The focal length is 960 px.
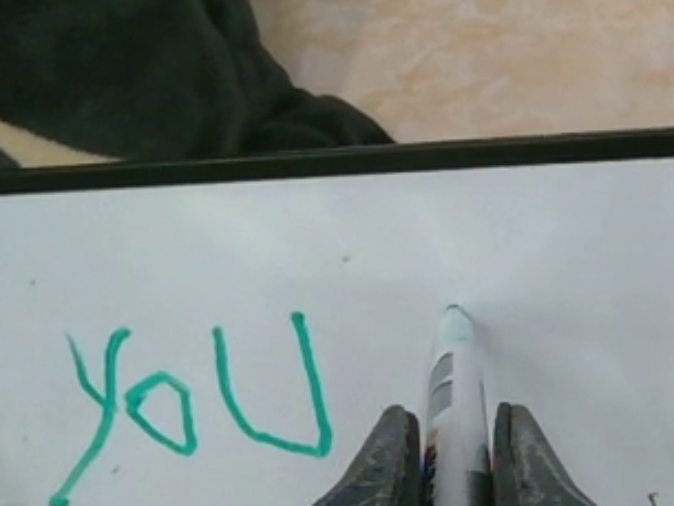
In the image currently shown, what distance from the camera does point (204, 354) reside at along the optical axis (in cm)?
23.4

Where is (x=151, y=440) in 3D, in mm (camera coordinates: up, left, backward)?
(-47, 45, -248)

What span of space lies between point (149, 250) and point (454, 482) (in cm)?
12.7

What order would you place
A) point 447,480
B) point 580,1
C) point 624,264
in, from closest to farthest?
point 447,480 < point 624,264 < point 580,1

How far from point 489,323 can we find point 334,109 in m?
0.285

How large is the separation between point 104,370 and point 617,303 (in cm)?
12.7

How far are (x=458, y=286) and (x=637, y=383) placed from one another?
0.044 m

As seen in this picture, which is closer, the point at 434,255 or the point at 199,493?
the point at 434,255

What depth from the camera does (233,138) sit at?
46.1 centimetres

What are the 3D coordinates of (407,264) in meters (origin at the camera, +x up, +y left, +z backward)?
(-0.003, -0.016, -0.210)

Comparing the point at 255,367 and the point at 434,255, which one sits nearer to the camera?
the point at 434,255

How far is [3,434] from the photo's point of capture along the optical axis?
0.863 ft

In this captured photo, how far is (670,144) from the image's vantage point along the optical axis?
18.4 centimetres

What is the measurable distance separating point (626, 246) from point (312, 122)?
294mm

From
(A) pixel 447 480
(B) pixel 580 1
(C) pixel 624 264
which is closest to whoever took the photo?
(A) pixel 447 480

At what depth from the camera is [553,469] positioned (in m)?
0.110

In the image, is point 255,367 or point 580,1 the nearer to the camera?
point 255,367

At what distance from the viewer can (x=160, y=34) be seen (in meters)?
0.446

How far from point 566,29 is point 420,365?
0.336 m

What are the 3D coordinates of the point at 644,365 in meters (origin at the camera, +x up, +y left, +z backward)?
(-0.024, -0.066, -0.198)

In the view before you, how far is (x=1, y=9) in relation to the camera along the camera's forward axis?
41.7 cm

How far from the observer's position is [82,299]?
242 mm

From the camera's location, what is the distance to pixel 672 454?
0.662ft
